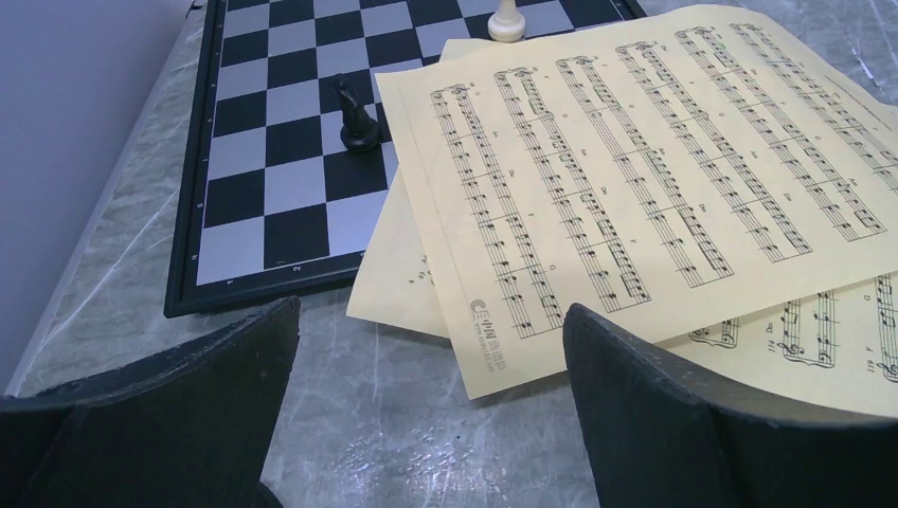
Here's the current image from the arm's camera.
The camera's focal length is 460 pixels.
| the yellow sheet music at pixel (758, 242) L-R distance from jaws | right 15.6 centimetres |
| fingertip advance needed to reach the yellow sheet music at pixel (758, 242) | 6.5 centimetres |
